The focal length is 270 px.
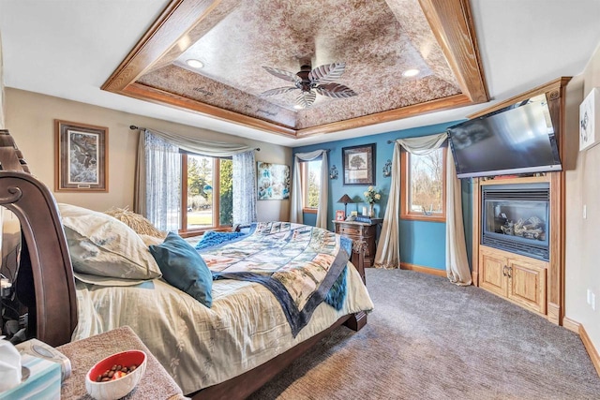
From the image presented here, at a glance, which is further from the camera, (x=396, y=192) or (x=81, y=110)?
(x=396, y=192)

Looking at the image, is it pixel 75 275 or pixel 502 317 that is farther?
pixel 502 317

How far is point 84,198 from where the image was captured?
130 inches

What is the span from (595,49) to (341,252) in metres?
2.57

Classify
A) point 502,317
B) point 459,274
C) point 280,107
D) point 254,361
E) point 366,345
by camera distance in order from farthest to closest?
point 280,107
point 459,274
point 502,317
point 366,345
point 254,361

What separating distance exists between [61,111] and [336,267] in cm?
352

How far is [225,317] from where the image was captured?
1.45 meters

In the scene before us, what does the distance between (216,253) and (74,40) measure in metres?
1.95

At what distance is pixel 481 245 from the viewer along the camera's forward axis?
371 centimetres

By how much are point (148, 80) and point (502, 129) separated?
4047 millimetres

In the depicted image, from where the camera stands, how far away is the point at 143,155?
3719 millimetres

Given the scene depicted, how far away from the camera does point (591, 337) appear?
7.27ft

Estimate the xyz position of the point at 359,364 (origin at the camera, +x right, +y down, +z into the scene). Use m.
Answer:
(0.45, 1.23, 2.03)

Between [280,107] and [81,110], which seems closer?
[81,110]

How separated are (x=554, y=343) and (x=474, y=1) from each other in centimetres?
278

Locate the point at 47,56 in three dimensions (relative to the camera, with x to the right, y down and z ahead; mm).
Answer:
(-2050, -1164, 2205)

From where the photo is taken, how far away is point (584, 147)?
229 cm

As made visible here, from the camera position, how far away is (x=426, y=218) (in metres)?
4.39

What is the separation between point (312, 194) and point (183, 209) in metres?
2.75

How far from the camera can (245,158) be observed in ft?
16.6

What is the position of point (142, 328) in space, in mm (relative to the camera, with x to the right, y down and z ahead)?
(-698, 571, 1208)

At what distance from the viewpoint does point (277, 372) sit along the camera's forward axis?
1773 millimetres

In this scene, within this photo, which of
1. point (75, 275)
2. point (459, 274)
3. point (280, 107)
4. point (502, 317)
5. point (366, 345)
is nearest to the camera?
point (75, 275)
